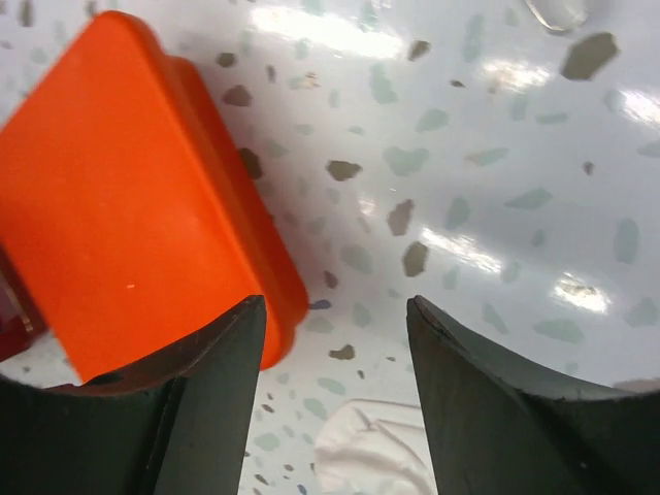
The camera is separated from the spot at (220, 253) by 0.184 meters.
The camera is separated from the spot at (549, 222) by 0.177 meters.
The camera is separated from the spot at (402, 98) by 0.189 meters.
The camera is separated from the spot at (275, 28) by 0.207 meters.
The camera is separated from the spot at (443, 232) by 0.200 meters.
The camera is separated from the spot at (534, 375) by 0.075 meters.
